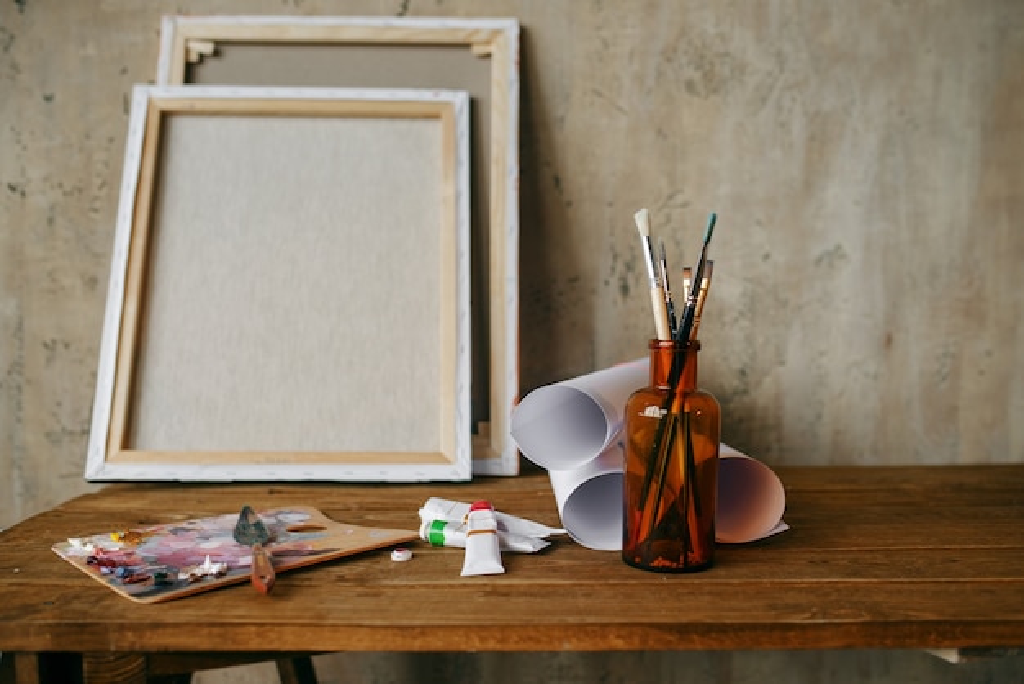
200 millimeters wide hole, the amber glass bottle at column 671, row 465 pass or not
a) Yes b) No
Answer: a) Yes
How far does the amber glass bottle at column 671, row 465 extend at its longest?
a) 277 millimeters b) 192 millimeters
Answer: b) 192 millimeters
I'd like the distance from the camera to the amber glass bottle at column 671, row 465.
a) 980 millimeters b) 608 millimeters
Answer: a) 980 millimeters
How far is the wooden palette at column 213, row 545 from me, looking through this camera?
a) 1024 millimeters b) 1512 millimeters
Answer: a) 1024 millimeters
